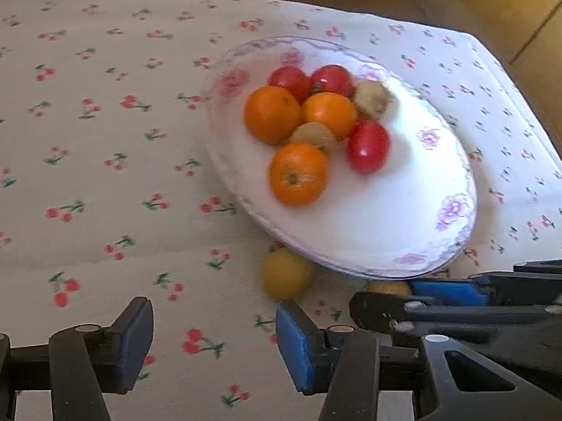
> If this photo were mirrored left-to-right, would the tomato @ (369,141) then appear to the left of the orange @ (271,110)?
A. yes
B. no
A
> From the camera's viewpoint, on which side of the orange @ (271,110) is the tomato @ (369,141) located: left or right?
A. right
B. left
A
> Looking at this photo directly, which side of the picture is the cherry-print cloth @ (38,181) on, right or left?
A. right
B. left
B
